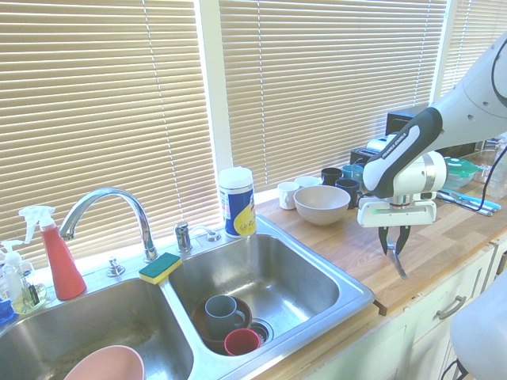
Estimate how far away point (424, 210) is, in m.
0.819
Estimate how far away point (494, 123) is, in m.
0.468
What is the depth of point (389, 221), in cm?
83.2
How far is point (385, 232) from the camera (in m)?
0.853
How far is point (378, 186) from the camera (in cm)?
66.7
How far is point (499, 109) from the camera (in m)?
0.447
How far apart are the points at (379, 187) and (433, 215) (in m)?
0.264
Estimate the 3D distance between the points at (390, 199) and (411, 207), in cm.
7.4
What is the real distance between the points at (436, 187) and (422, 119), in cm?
21.3
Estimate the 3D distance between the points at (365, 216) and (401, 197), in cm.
10.1
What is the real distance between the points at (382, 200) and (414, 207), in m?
0.086
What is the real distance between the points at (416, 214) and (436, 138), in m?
0.354
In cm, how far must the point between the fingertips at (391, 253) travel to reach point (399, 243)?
3.8
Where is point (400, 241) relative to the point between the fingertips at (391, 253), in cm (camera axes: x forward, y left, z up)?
-2.1, -1.5, 3.7
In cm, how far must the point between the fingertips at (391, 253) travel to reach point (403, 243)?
4.8
